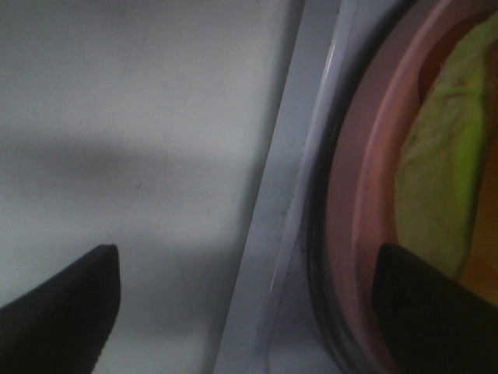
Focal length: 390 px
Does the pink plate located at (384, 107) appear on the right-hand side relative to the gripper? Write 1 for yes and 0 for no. 1
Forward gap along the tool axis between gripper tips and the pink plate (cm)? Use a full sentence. Along where the gripper points, the separation between its tips and the pink plate is 3.0 centimetres.
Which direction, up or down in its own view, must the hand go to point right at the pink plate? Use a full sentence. To aim directly at the pink plate, the end effector must shift, in its own camera frame, up.
